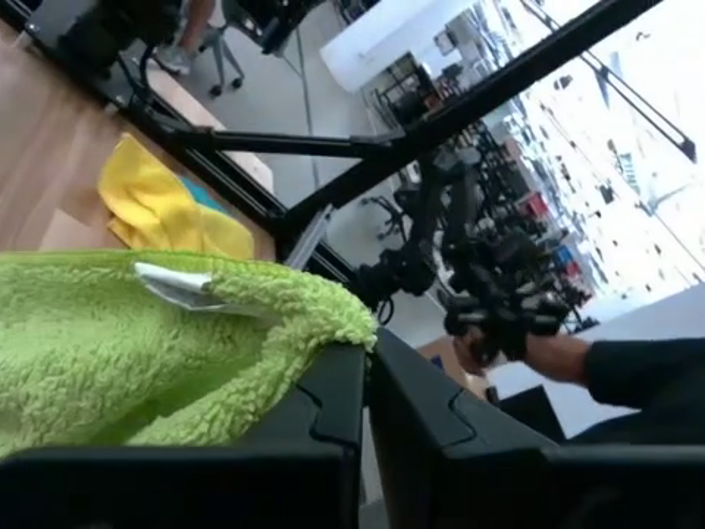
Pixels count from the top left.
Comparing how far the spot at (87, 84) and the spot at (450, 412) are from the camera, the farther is the spot at (87, 84).
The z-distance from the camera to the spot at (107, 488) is 0.03 m.
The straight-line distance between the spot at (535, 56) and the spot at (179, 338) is 0.63 m.
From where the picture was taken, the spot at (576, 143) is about 3.97 m away.
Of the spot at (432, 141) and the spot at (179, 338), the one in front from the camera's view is the spot at (179, 338).
